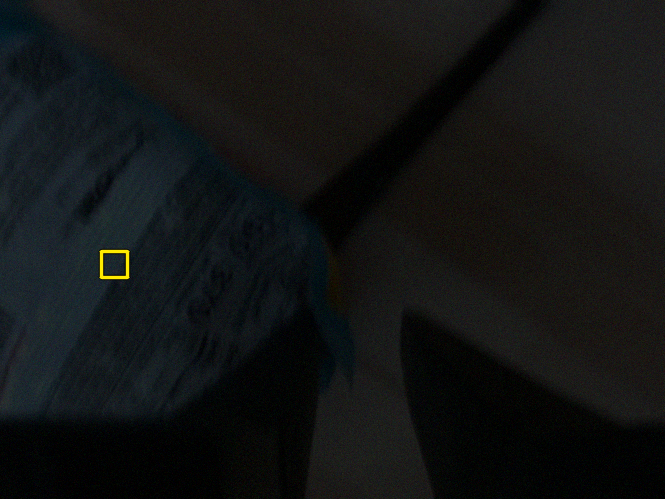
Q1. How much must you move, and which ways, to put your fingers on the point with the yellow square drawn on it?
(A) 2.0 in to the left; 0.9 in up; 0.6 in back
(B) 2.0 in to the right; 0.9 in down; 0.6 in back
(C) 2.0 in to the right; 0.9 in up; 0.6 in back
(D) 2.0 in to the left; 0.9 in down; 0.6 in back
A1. (A)

